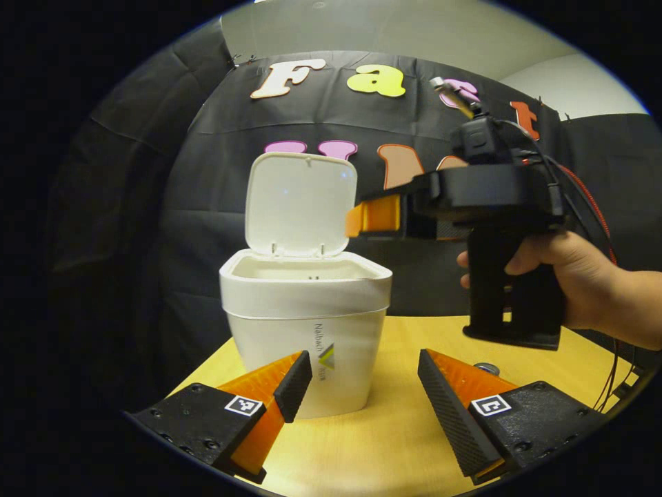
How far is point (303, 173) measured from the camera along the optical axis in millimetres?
352

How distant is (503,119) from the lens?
50.9cm

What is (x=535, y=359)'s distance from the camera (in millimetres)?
294

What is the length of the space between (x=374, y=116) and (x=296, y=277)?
2.069 feet

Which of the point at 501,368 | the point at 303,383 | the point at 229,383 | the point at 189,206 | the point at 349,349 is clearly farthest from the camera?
the point at 189,206

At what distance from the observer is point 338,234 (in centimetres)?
39.4

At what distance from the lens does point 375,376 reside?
1.205 ft

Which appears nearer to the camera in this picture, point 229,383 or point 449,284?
point 229,383

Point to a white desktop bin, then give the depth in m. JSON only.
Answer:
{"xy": [304, 324], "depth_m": 0.221}

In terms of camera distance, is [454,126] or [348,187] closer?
[348,187]

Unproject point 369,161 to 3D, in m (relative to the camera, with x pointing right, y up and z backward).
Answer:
(0.108, 0.301, -0.612)

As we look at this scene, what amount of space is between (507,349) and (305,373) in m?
0.580

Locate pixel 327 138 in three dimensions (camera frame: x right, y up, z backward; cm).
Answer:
(-2.6, 39.7, -61.8)

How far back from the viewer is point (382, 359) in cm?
42.9

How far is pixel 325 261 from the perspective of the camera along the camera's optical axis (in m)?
0.391

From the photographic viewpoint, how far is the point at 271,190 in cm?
34.8

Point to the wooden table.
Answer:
(395, 442)

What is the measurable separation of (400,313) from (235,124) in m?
1.009

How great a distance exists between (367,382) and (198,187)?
841mm
